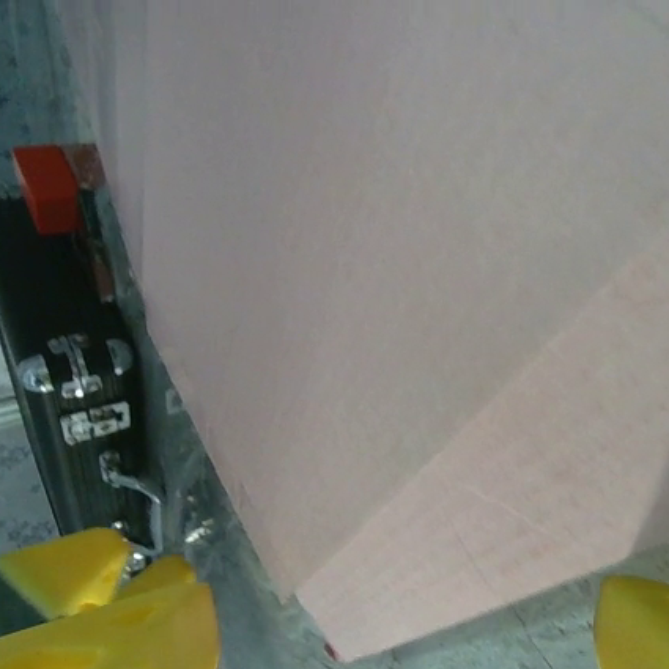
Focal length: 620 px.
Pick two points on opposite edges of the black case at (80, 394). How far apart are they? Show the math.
Physical size ≈ 24.9 cm
Edge pixels: (25, 200), (117, 521)
Size in pixels = √((117 − 25)² + (521 − 200)²) = 334 px
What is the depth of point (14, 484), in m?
0.773
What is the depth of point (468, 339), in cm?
11.8
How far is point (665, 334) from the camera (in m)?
0.085
